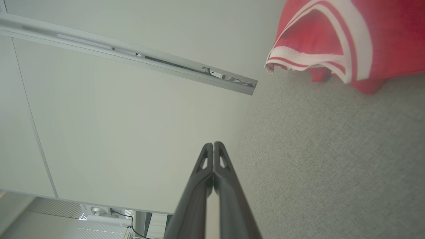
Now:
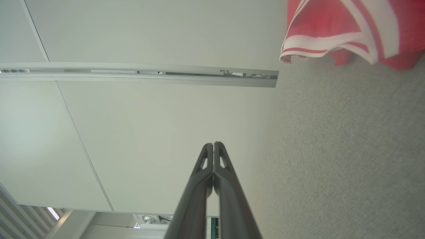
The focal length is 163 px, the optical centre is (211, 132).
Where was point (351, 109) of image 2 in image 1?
[318, 122]
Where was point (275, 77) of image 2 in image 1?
[252, 85]
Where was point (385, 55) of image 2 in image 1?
[357, 78]
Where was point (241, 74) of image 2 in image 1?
[220, 76]
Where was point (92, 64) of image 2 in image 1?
[60, 28]
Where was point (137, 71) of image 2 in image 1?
[112, 48]
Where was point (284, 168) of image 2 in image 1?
[250, 169]
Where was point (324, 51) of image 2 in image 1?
[306, 66]
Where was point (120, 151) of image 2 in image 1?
[76, 132]
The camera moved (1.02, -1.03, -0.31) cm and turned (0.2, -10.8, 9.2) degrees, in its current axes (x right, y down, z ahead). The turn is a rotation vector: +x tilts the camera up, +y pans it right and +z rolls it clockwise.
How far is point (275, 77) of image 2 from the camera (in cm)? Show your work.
Match in image 1: (252, 85)
Lens distortion: small
Without the rotation = (252, 85) rotated by (-0.2, 10.8, -9.2) degrees = (278, 74)
Shift in x = 278 - 275 = 3 px, too small to triangulate
Depth by eye ≈ 68.4 cm
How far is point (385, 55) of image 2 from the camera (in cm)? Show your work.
Match in image 1: (357, 78)
Lens distortion: too large to triangulate
Depth by eye ≈ 11.2 cm
